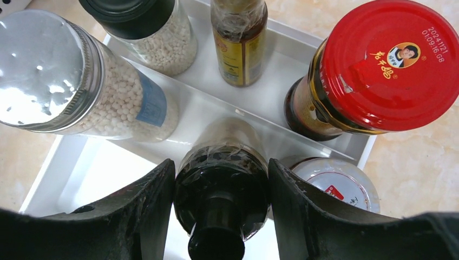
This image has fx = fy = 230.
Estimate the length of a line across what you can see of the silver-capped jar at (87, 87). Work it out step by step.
Real span ≈ 5.2 cm
Opposite edges: (83, 134), (92, 37)
Span in pixels = √((92 - 83)² + (134 - 37)²) = 97 px
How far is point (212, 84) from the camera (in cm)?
25.5
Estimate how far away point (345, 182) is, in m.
0.145
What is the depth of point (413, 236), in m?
0.033
